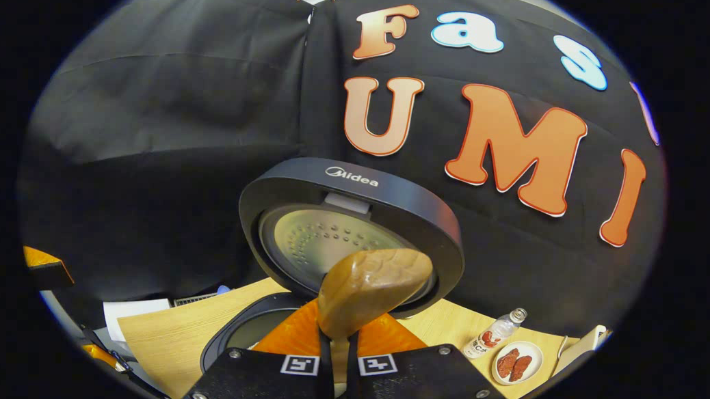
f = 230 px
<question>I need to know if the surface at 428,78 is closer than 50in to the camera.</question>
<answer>yep</answer>
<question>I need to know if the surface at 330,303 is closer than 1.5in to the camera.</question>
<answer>nope</answer>
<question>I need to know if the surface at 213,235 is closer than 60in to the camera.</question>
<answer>yep</answer>
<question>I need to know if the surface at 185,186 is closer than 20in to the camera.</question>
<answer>nope</answer>
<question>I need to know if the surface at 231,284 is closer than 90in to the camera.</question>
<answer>yep</answer>
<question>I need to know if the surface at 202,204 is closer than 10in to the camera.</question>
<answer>nope</answer>
